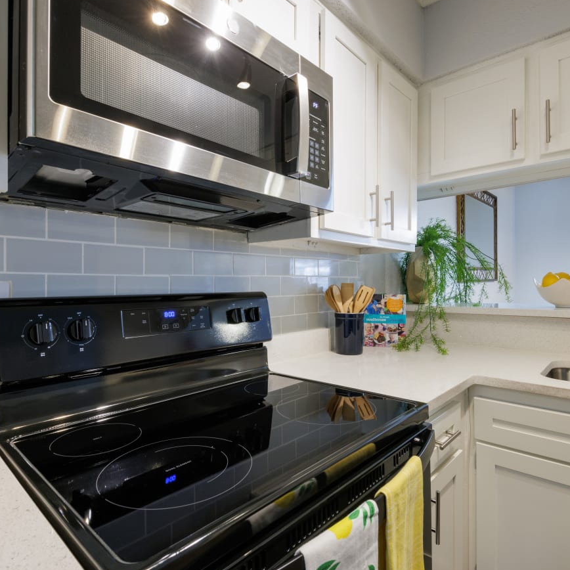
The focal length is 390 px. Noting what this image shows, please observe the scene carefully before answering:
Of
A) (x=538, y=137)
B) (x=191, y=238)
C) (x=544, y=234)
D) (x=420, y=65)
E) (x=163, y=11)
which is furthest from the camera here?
(x=544, y=234)

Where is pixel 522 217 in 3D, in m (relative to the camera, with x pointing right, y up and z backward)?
(2.52, 0.72, -4.12)

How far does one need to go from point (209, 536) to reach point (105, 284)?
2.51 feet

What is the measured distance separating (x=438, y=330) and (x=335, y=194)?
105cm

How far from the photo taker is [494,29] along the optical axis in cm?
174

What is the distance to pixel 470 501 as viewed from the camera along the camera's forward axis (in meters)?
1.32

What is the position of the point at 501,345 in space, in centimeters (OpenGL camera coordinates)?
(102, -28, -183)

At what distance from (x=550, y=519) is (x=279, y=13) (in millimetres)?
1709

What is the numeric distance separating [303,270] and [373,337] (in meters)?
0.50

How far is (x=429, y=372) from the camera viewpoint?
51.9 inches

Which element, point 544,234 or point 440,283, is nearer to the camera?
point 440,283

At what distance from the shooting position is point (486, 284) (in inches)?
129

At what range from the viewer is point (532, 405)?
1.20 metres

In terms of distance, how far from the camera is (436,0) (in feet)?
6.36

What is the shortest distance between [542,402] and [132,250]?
51.2 inches

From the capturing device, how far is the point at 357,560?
615mm

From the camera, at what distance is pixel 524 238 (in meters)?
4.10

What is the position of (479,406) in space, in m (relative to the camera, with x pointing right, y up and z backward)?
(0.65, -0.41, -1.30)

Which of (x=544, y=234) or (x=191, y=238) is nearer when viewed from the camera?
(x=191, y=238)

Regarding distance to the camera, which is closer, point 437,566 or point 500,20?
point 437,566

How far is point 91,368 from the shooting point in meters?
0.90

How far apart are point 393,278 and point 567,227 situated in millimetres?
2777

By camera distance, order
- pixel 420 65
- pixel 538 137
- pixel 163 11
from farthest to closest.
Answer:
pixel 420 65
pixel 538 137
pixel 163 11
